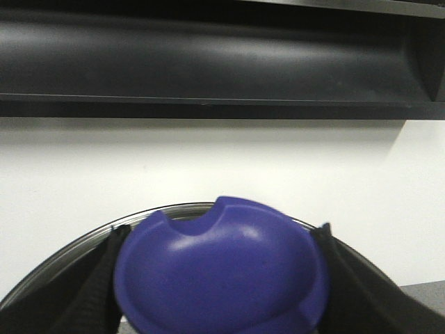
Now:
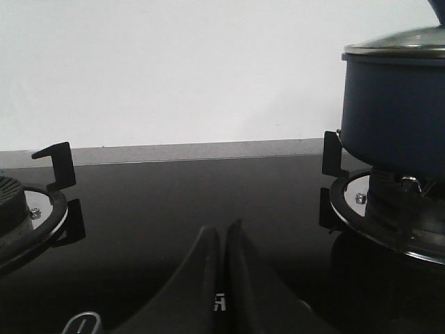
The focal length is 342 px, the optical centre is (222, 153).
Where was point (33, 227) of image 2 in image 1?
out of view
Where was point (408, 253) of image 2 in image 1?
out of view
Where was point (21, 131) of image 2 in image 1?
out of view
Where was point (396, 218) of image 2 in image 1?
out of view
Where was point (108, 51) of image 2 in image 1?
out of view
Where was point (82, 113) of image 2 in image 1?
out of view
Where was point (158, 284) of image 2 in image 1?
out of view
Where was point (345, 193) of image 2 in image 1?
out of view
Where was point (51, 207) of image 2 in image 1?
out of view
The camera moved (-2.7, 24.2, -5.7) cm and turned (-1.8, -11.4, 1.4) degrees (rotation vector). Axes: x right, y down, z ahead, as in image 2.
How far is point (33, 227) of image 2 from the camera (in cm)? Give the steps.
Same point in image 1: out of view, so can't triangulate
Depth by eye ≈ 31.7 cm
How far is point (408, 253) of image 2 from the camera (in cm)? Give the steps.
Same point in image 1: out of view, so can't triangulate
Depth by eye ≈ 26.4 cm
